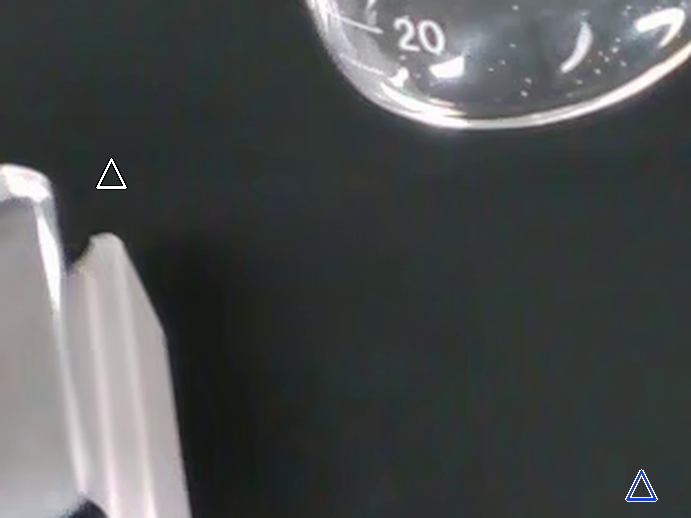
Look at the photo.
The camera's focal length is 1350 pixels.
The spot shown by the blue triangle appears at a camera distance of 16.3 in.
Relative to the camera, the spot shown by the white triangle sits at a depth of 22.8 in.
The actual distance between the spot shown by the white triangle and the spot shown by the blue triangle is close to 10.8 in.
